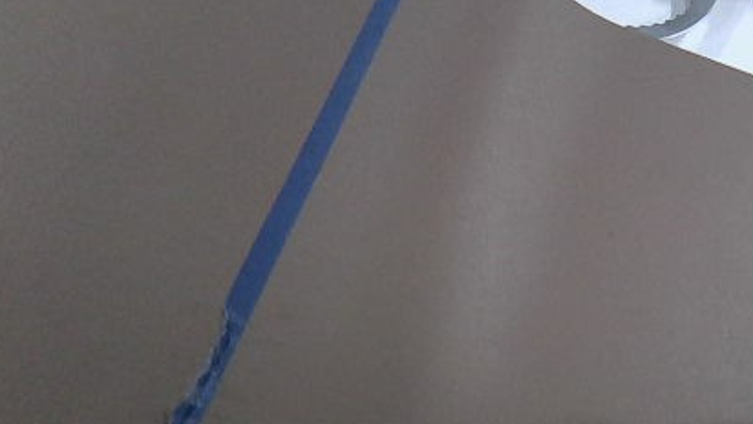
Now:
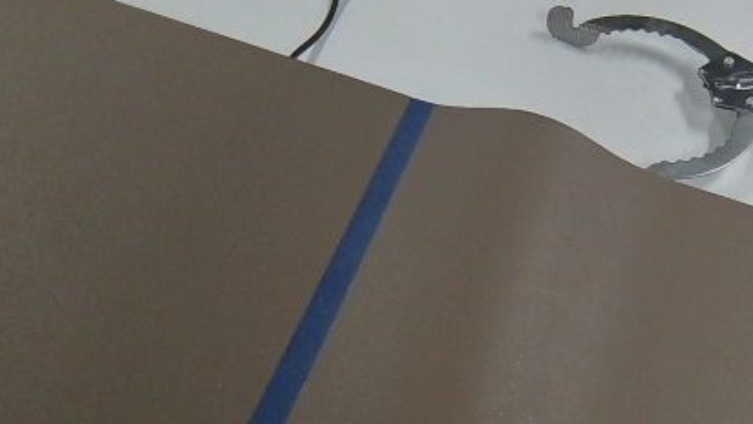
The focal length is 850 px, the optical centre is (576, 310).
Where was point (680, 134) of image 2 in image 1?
[646, 2]
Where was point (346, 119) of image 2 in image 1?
out of view
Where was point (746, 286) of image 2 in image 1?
[686, 119]
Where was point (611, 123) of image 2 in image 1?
out of view
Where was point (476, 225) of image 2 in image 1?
[459, 57]
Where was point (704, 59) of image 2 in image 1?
out of view
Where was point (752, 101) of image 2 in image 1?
out of view
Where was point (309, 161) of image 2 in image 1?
out of view
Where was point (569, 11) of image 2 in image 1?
out of view
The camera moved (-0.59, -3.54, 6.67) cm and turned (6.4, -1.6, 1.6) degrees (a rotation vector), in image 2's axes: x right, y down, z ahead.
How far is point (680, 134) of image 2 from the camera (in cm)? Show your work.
In image 1: (646, 2)
Lens distortion: small
Without the rotation = (646, 2) rotated by (-6.4, 1.6, -1.6) degrees = (660, 103)
Shift in y = 103 - 134 = -31 px
Pixels from centre = 103 - 310 = -207 px
Depth = (focal length * move down - pixels from centre * move ahead) / shift = (850 * (-3.54) - (-207) * 6.67) / (-31) = (-3009 - (-1380.69)) / (-31) = -1628.31 / (-31) = 52.5 cm
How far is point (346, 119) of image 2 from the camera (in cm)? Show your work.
In image 1: out of view, so can't triangulate
Depth by eye ≈ 32.6 cm
